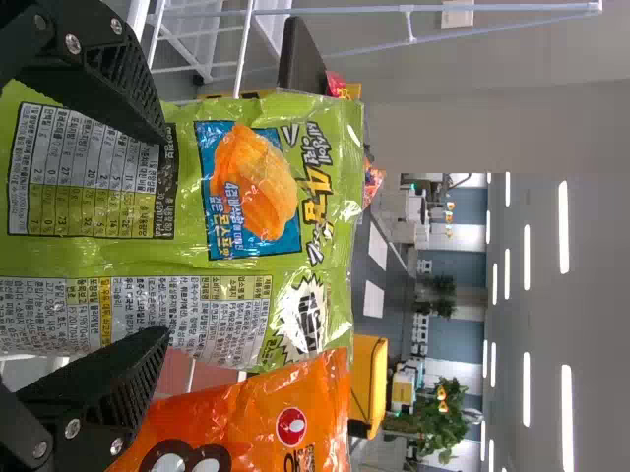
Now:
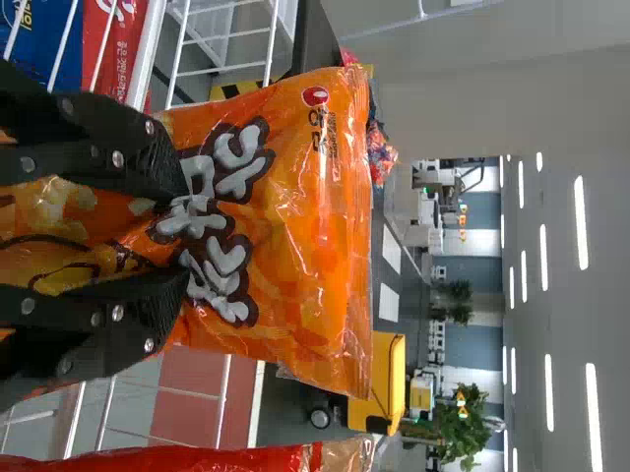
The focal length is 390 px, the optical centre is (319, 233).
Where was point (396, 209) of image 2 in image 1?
[383, 207]
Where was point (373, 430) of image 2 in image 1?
[353, 433]
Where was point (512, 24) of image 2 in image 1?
[501, 52]
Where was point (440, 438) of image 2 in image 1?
[420, 431]
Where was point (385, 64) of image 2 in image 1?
[373, 84]
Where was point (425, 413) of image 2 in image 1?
[406, 407]
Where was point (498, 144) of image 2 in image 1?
[484, 163]
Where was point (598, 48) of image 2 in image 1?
[583, 83]
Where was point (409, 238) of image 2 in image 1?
[395, 234]
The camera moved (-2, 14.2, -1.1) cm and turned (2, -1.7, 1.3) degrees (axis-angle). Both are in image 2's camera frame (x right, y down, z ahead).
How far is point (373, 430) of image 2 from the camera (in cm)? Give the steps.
Match in image 1: (353, 433)
Lens distortion: small
Corrected for the turn = (353, 433) rotated by (-2, 1.7, -1.3) degrees = (370, 450)
Disparity in y = 450 - 430 = 20 px
Pixels from centre = 450 - 233 = 217 px
Depth = (focal length * move down - pixels from centre * move ahead) / disparity = (390 * 14.2 - 217 * (-1.1)) / 20 = (5538 - (-238.7)) / 20 = 5776.7 / 20 = 288.8 cm
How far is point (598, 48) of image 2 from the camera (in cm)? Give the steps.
Match in image 1: (583, 83)
Lens distortion: small
Corrected for the turn = (583, 83) rotated by (-2, 1.7, -1.3) degrees = (593, 89)
Disparity in y = 89 - 48 = 41 px
Pixels from centre = 89 - 233 = -144 px
Depth = (focal length * move down - pixels from centre * move ahead) / disparity = (390 * 14.2 - (-144) * (-1.1)) / 41 = (5538 - 158.4) / 41 = 5379.6 / 41 = 131.2 cm
